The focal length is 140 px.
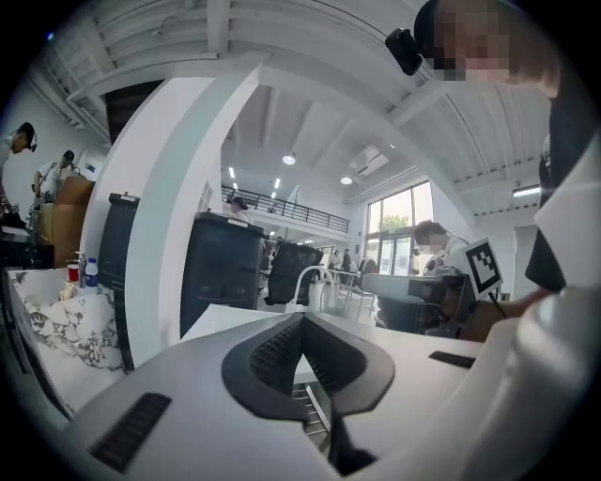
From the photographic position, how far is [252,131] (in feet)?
15.38

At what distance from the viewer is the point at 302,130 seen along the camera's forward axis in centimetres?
438.6

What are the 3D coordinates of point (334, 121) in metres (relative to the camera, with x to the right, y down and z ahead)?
(1.161, -4.081, 3.894)

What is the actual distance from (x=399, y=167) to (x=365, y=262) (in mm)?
3779

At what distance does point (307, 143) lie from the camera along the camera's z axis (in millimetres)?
4967

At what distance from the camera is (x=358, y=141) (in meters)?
4.31

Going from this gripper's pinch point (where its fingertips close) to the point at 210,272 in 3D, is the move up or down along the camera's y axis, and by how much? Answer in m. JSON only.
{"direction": "down", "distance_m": 0.147}

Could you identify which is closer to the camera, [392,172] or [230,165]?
[392,172]

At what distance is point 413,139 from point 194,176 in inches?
81.63

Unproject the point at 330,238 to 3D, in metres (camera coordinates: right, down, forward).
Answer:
(1.382, -0.149, 6.540)

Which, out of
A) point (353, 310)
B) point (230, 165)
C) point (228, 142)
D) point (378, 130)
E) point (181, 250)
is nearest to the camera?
point (181, 250)

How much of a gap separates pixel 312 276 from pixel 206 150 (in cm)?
136.7

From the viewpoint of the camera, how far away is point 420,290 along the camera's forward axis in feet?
0.40

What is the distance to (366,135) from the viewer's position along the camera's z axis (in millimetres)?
3950

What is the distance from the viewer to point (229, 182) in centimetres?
612.6

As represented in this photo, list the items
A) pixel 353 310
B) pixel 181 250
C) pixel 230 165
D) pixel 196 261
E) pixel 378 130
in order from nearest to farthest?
pixel 181 250, pixel 196 261, pixel 378 130, pixel 353 310, pixel 230 165

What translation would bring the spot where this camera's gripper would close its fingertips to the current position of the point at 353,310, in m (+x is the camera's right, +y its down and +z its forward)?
(1.081, 1.374, 2.532)

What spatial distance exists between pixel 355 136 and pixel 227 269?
5.66m

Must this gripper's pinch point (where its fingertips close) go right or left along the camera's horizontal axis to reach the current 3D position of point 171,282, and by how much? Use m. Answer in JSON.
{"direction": "left", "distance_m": 0.645}

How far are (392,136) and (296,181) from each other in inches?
220.42

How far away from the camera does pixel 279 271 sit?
128.0 cm

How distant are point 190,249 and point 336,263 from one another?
5583 millimetres

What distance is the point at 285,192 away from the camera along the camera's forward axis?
6.76 meters

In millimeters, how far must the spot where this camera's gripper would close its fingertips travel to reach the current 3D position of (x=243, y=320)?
693

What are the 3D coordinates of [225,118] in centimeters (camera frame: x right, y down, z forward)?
(-46.6, -76.5, 65.4)

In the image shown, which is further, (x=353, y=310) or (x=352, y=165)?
(x=352, y=165)
